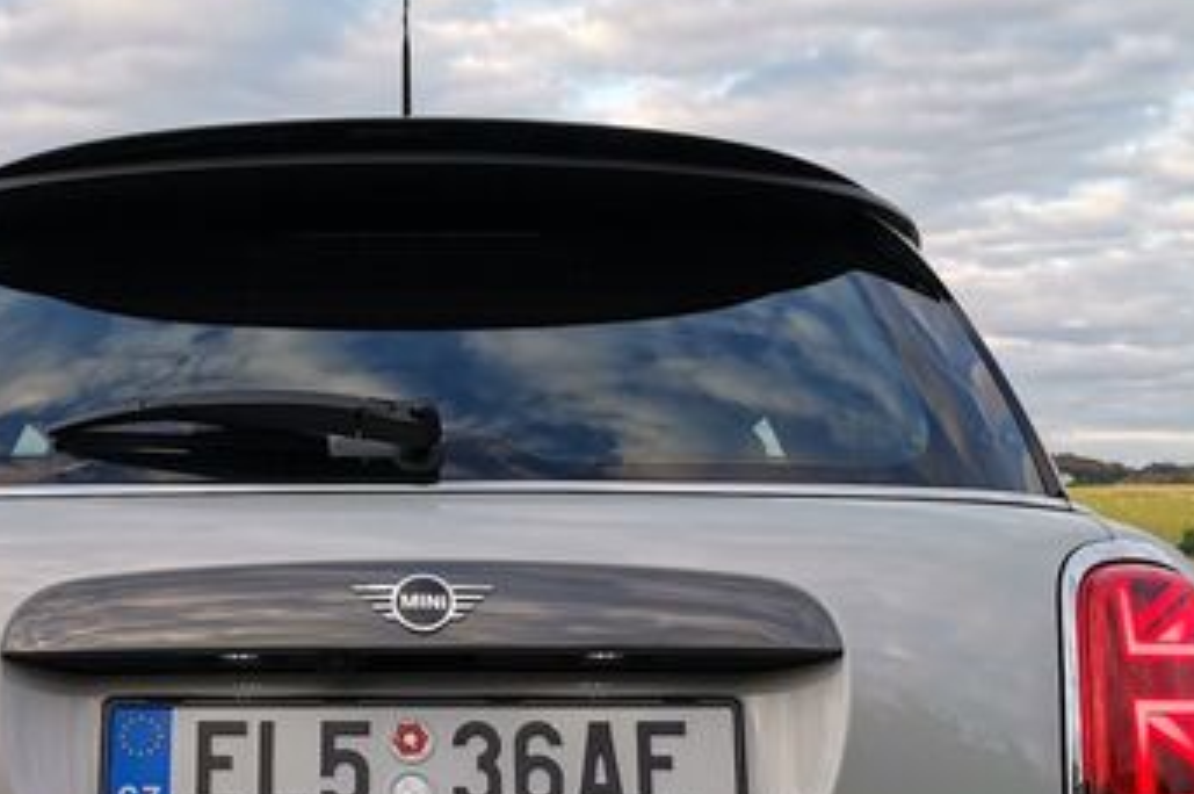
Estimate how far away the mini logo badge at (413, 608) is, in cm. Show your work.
Opposite edges: (353, 592), (488, 592)
True size ≈ 10.9 cm
Apparent size = 488 - 353 = 135 px
Focal length ≈ 2230 px
Distance from the camera = focal length · true size / apparent size = 2230 · 10.9 / 135 = 180.1 cm
